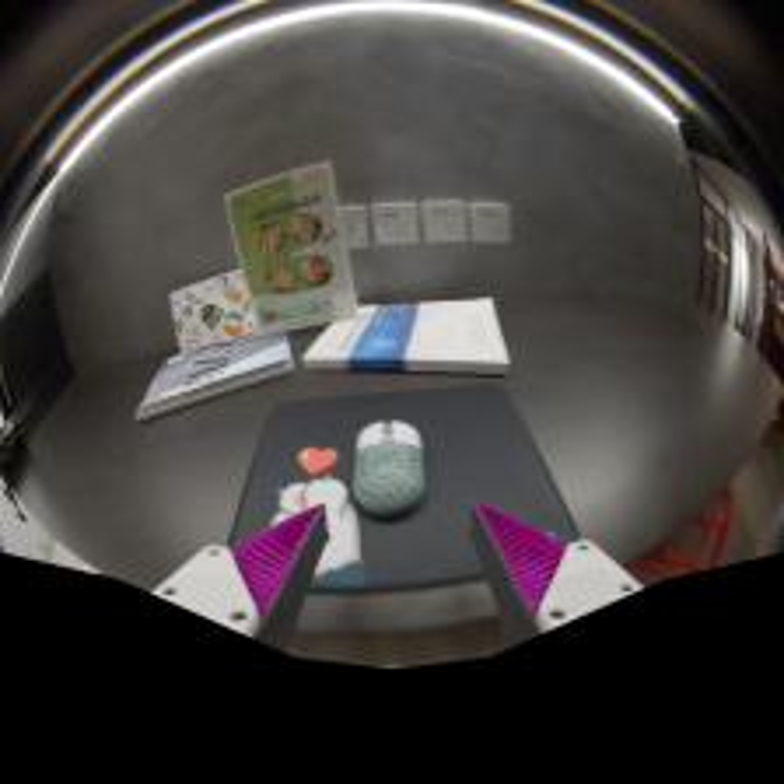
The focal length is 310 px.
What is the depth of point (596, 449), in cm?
27.6
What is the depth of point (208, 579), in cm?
7.2
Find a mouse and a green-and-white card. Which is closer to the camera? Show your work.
Mouse: at (390, 481), depth ≈ 23.8 cm
Green-and-white card: at (288, 229), depth ≈ 47.6 cm
Depths: 23.8 < 47.6
Closer to the camera: mouse
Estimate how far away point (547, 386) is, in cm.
38.2
